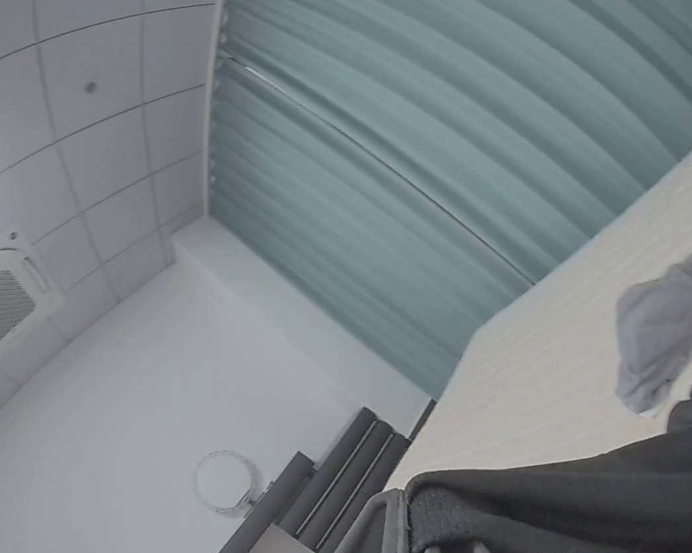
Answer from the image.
Looking through the camera, pixel (683,324) is about 0.37 meters away.
Of the pair pixel (372,188) and pixel (235,116), the one farther out is pixel (235,116).
Measured point to point, pixel (439,55) and pixel (235,116) are 1.62 meters apart.
